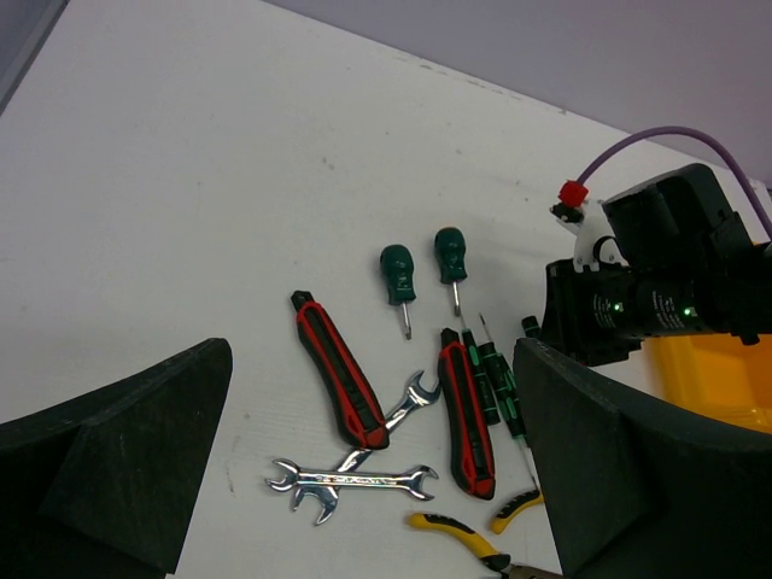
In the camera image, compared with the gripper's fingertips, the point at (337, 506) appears lower.
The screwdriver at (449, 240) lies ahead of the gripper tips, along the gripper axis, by 28 centimeters.
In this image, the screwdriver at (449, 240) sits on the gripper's right.
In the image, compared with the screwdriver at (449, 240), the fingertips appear lower.
